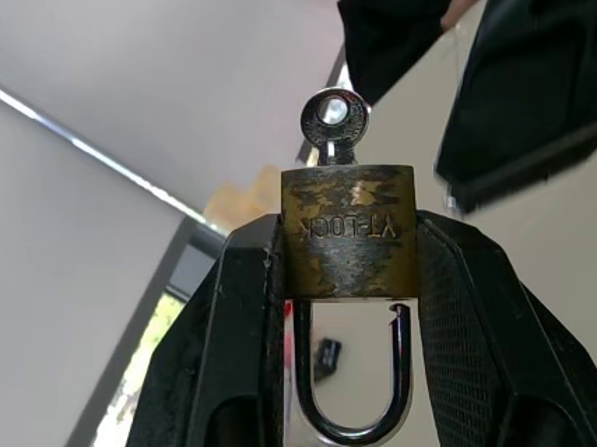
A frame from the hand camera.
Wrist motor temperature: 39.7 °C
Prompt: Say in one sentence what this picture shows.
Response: A black gripper is holding an open, upside-down padlock with a key in it against a blurry, pale background.

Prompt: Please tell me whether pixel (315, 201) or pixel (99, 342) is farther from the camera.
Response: pixel (99, 342)

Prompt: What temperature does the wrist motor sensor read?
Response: 39.7 °C

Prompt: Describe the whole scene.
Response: Two black gripper fingers hold a worn, brass-coloured padlock upside down, with its shackle open and a key in the top. The background is blurry, with pale surfaces, a bright strip of green at the lower left and dark shapes at the upper right.

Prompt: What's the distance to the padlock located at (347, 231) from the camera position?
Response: 0.094 m

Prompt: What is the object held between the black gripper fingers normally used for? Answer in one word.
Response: Locking

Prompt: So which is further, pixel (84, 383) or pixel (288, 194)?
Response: pixel (84, 383)

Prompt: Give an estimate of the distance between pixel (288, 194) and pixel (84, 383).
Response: 0.834 m

